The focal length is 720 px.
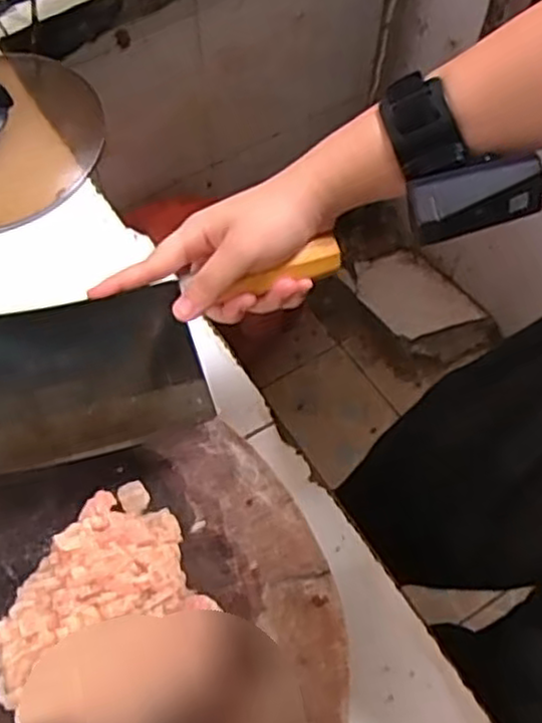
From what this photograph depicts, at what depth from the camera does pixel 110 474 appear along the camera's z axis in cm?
50.3

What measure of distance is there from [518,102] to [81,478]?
35.9 centimetres

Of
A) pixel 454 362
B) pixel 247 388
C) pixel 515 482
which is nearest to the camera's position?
pixel 515 482

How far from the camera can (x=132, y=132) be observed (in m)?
1.113

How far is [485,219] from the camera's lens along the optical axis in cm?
40.0

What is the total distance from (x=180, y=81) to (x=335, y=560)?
846 mm

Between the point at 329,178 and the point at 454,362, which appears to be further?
the point at 454,362

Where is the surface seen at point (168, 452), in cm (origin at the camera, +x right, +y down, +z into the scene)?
(-7.4, 6.4, 51.2)

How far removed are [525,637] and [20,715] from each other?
1.019 feet

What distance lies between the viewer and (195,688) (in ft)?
1.450

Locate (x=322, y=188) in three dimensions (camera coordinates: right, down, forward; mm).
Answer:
(29, -100, 420)

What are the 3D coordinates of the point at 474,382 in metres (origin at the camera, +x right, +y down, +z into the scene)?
(0.149, 0.015, 0.553)

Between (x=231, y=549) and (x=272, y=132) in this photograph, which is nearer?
(x=231, y=549)

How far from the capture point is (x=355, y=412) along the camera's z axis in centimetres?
141.5

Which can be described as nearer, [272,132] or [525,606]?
[525,606]

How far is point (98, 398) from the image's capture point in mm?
455

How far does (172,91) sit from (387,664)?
0.909 m

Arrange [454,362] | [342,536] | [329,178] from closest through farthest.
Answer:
[329,178] < [342,536] < [454,362]

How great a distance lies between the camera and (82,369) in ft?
1.459

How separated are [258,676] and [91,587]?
11.6 cm

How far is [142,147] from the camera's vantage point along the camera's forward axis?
3.743ft

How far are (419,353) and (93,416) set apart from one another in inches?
40.54

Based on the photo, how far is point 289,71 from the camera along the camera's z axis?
123.3 cm
